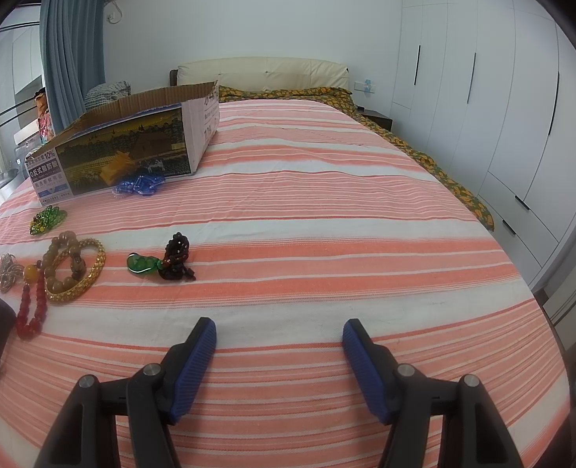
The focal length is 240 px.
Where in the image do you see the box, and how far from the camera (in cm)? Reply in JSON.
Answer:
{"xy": [126, 154], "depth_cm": 22.1}

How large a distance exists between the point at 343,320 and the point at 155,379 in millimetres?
99

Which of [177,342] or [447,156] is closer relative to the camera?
[177,342]

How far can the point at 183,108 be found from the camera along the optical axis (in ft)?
0.69

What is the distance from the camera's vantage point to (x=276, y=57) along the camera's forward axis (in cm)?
187.1

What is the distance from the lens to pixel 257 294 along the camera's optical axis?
0.14 meters

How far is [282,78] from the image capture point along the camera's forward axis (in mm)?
1972

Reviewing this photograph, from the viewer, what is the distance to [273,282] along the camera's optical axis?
0.471ft

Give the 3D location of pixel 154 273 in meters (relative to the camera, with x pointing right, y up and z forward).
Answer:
(-0.090, -0.025, 0.143)

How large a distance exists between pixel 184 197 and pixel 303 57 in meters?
2.52

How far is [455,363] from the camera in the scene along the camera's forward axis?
10.0 cm

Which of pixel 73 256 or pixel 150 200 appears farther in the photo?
pixel 150 200

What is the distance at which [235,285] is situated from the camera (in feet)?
0.46

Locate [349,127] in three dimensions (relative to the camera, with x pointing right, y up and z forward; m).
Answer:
(0.128, 0.223, 0.454)

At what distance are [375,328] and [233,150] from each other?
0.28m

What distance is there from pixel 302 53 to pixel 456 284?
8.559 feet

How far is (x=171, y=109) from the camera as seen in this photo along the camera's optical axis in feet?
0.67

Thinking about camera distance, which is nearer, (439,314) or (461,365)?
(461,365)
